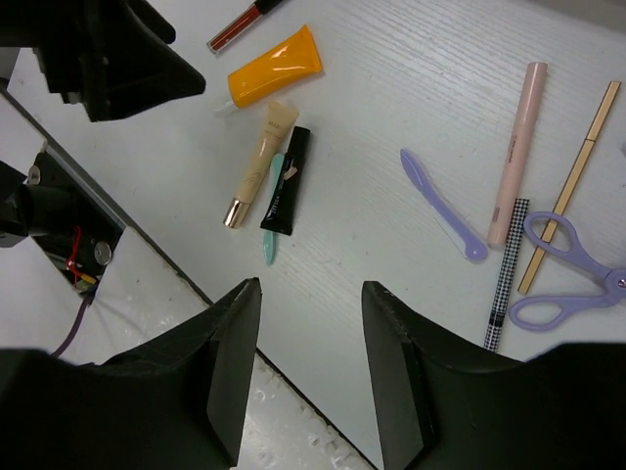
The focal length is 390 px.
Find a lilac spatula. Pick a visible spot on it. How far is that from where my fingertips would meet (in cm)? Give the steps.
Where the fingertips would meet: pixel (309, 287), depth: about 14.9 cm
Lilac spatula: pixel (440, 206), depth: about 30.0 cm
Ahead = object depth - fingertip depth = 30.0 - 14.9 = 15.1 cm
Right of the fingertips: about 10.2 cm
Down from the fingertips: about -4.2 cm
Distance = sqrt(ahead^2 + right^2 + down^2) = sqrt(15.1^2 + 10.2^2 + (-4.2)^2) = 18.7 cm
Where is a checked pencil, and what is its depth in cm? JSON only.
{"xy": [501, 275], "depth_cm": 27.9}
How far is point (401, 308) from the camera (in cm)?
10.8
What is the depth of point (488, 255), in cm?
28.7
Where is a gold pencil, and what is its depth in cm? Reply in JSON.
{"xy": [572, 187], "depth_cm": 26.0}
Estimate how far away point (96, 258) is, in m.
0.483
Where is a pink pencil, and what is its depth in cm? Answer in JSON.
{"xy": [517, 151], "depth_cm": 27.0}
